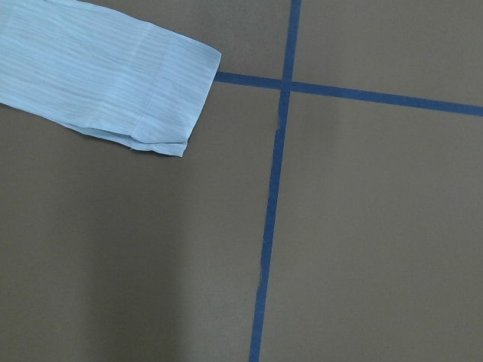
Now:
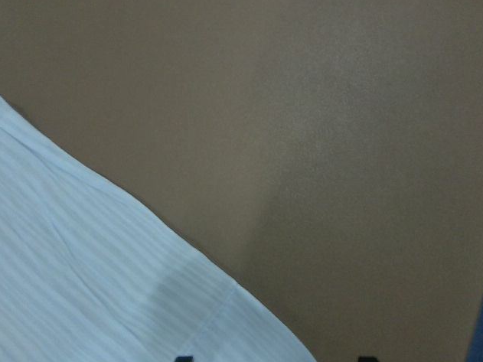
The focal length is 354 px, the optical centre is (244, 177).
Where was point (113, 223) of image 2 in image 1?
[105, 24]
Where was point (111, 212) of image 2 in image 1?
[101, 19]
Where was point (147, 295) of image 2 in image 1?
[135, 51]
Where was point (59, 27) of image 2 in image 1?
out of view
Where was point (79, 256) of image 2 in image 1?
[95, 44]
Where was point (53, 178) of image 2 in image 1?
[64, 11]
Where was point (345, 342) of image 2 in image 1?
[232, 44]
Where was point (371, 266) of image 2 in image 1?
[236, 7]
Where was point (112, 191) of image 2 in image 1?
[98, 9]
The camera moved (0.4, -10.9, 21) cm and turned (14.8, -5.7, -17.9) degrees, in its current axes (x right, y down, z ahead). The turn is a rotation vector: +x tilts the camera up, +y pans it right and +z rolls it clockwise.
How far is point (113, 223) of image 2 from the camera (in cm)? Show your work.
Same point in image 1: (105, 24)
Lens distortion: small
With the camera's turn undone = (105, 24) rotated by (-14.8, 5.7, 17.9) degrees = (187, 99)
Shift in y = 99 − 223 = -124 px
Pixels from centre = 99 − 177 = -78 px
Depth = (focal length × move down − pixels from centre × move ahead) ÷ shift = (354 × (-10.9) − (-78) × 21) ÷ (-124) = (-3858.6 − (-1638)) ÷ (-124) = -2220.6 ÷ (-124) = 17.9 cm
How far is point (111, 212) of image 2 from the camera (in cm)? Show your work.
Same point in image 1: (101, 19)
Lens distortion: small
With the camera's turn undone = (101, 19) rotated by (-14.8, 5.7, 17.9) degrees = (186, 95)
Shift in y = 95 − 212 = -117 px
Pixels from centre = 95 − 177 = -82 px
Depth = (focal length × move down − pixels from centre × move ahead) ÷ shift = (354 × (-10.9) − (-82) × 21) ÷ (-117) = (-3858.6 − (-1722)) ÷ (-117) = -2136.6 ÷ (-117) = 18.3 cm
